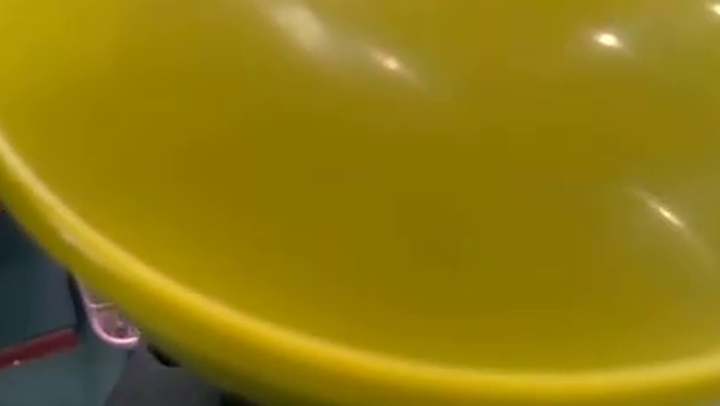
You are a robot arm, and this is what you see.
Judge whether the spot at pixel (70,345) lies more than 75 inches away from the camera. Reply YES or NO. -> NO
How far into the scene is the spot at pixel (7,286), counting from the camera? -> 33.0 inches
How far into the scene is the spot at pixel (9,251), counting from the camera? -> 34.1 inches
